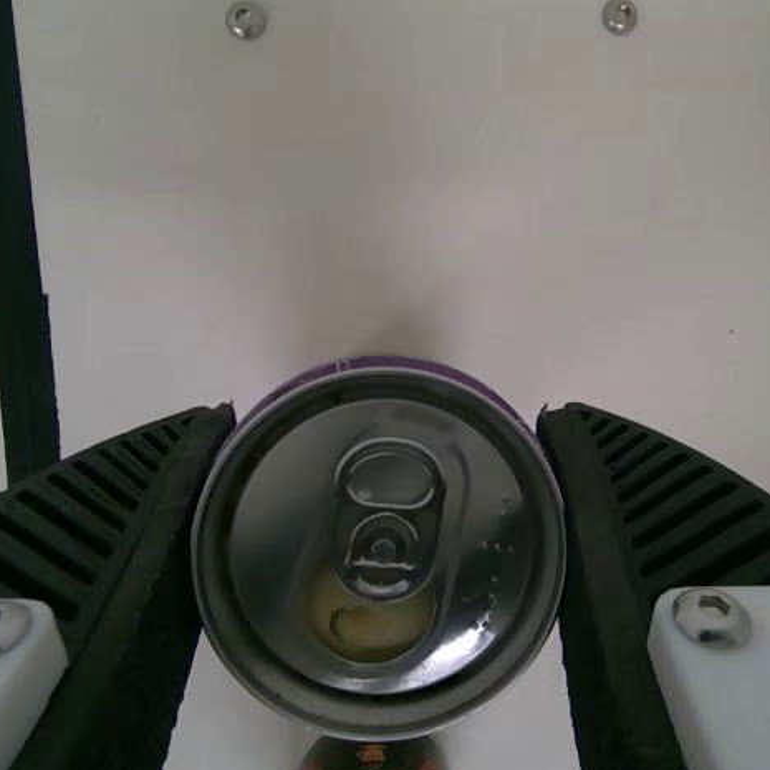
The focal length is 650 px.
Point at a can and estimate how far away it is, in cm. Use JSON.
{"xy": [378, 530], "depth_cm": 9.1}
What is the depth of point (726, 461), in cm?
26.0
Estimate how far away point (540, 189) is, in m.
0.25
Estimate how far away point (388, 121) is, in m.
0.24
